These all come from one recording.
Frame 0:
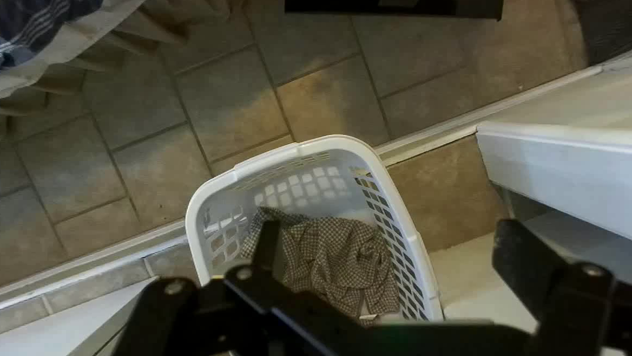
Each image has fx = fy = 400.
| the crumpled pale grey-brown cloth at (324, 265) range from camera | 0.906 metres. |
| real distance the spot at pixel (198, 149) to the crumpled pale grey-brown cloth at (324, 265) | 0.473 metres. |
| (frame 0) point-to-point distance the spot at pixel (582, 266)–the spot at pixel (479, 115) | 0.966 metres. |
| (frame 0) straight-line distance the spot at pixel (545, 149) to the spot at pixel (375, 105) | 0.461 metres. |
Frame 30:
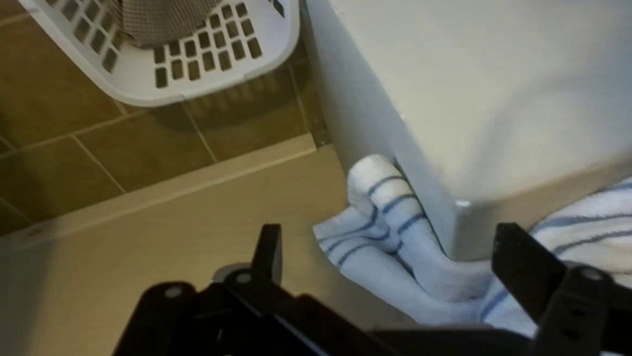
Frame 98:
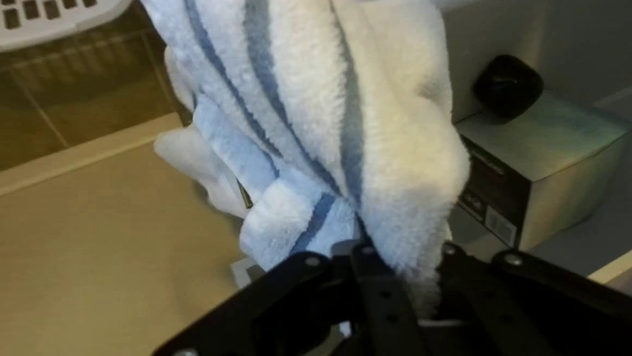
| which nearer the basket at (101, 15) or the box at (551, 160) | The box. |
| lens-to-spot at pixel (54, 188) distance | 0.993 metres. |
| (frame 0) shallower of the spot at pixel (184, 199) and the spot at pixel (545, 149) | The spot at pixel (545, 149). |
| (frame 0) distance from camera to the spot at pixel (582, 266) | 0.122 metres. |
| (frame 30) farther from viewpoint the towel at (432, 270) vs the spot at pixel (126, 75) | The spot at pixel (126, 75). |
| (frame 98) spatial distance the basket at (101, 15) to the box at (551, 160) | 0.706 metres. |
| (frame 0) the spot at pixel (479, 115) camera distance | 1.010 metres. |
